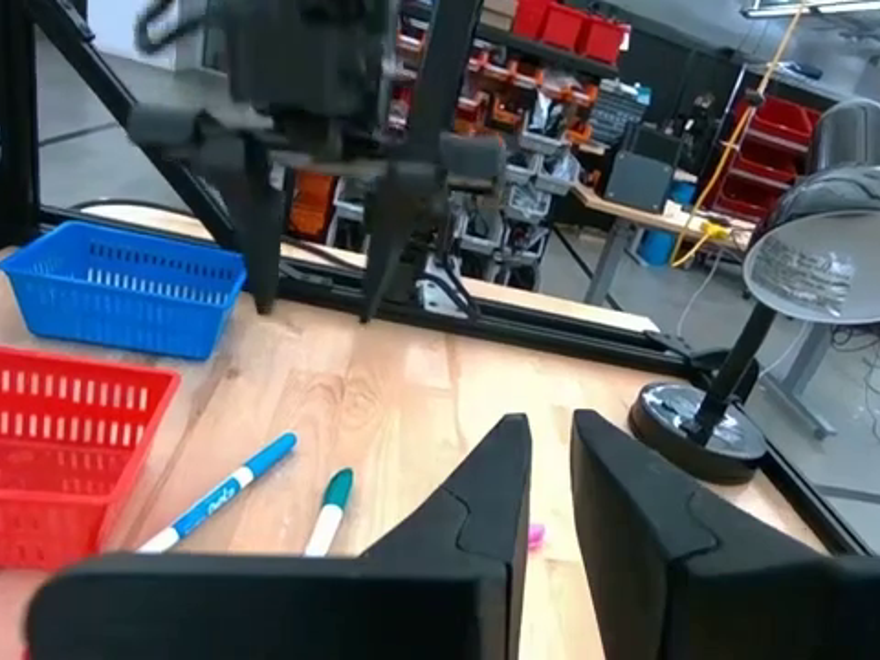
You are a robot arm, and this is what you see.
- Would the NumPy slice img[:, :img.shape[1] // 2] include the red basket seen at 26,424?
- Yes
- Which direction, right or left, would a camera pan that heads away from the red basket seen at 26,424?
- Right
